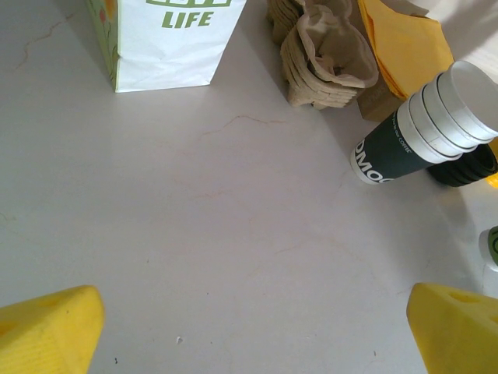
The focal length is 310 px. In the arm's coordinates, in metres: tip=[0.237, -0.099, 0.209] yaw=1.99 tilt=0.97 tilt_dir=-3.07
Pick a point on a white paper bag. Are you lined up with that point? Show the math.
White paper bag: pixel (159, 44)
Going straight down, the gripper lands at: (153, 320)
Gap right in the image ≈ -0.032 m
Gap up in the image ≈ 0.225 m
Image right, in the arm's axes = (cos(yaw), sin(yaw)) = (cos(1.99), sin(1.99)) = (-0.407, 0.913)
Image up, in the arm's axes = (-sin(yaw), cos(yaw)) = (-0.913, -0.407)
Move = gap right * image right + gap up * image up = -0.032 * (-0.407, 0.913) + 0.225 * (-0.913, -0.407) = (-0.192, -0.121) m
Goal = tip + move = (0.237, -0.099) + (-0.192, -0.121) = (0.045, -0.220) m
Distance to move = sqrt((-0.192)^2 + (-0.121)^2) = 0.227 m
Lined up (within 0.02 m)? 0.227 >= 0.02, so no
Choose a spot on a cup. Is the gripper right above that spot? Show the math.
Cup: pixel (394, 151)
Going straight down, the gripper lands at: (153, 320)
Gap right in the image ≈ 0.239 m
Gap up in the image ≈ 0.177 m
Image right, in the arm's axes = (cos(yaw), sin(yaw)) = (cos(1.99), sin(1.99)) = (-0.407, 0.913)
Image up, in the arm's axes = (-sin(yaw), cos(yaw)) = (-0.913, -0.407)
Move = gap right * image right + gap up * image up = 0.239 * (-0.407, 0.913) + 0.177 * (-0.913, -0.407) = (-0.259, 0.146) m
Goal = tip + move = (0.237, -0.099) + (-0.259, 0.146) = (-0.022, 0.047) m
Distance to move = sqrt((-0.259)^2 + 0.146^2) = 0.297 m
Lined up (within 0.02 m)? 0.297 >= 0.02, so no
